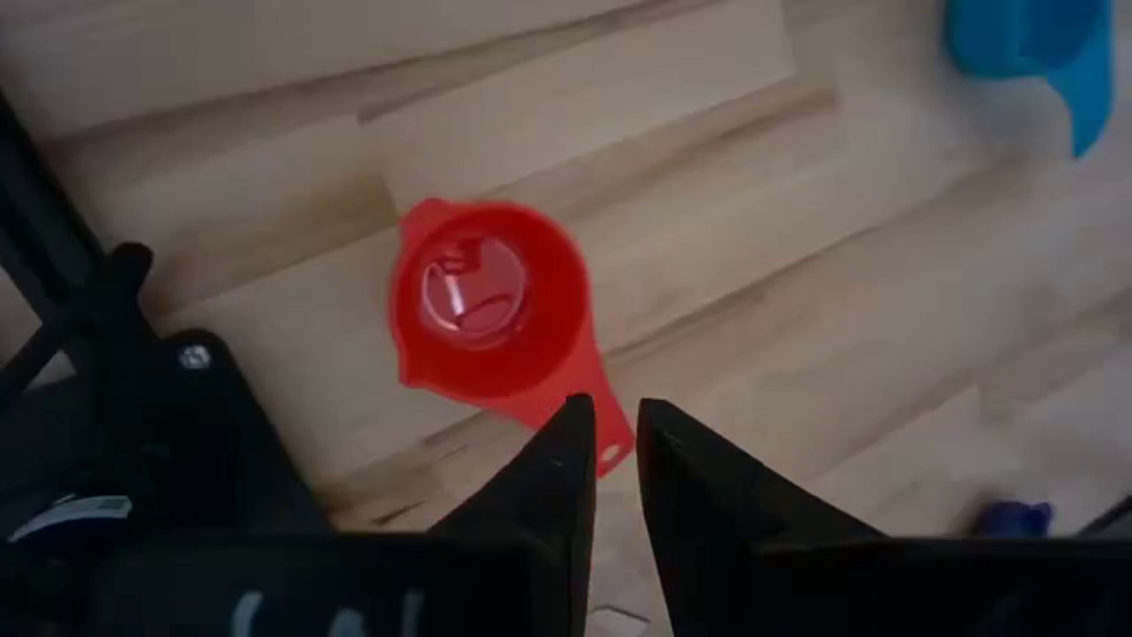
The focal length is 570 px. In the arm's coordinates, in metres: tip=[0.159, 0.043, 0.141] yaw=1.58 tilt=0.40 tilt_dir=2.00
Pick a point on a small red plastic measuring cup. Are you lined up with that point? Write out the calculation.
Small red plastic measuring cup: at (490, 310)
Spot straight below the gripper: (472, 309)
Error right in the image ≈ 0.008 m
Error up in the image ≈ -0.001 m
Image right, in the arm's axes = (cos(yaw), sin(yaw)) = (cos(1.58), sin(1.58)) = (-0.009, 1.000)
Image up, in the arm's axes = (-sin(yaw), cos(yaw)) = (-1.000, -0.009)
Move = error right · image right + error up · image up = 0.008 · (-0.009, 1.000) + (-0.001) · (-1.000, -0.009) = (0.001, 0.008) m
Target = tip + move = (0.159, 0.043) + (0.001, 0.008) = (0.160, 0.051) m
Distance to move = √(0.001² + 0.008²) = 0.008 m
Lined up (within 0.02 m)? 0.008 < 0.02, so yes
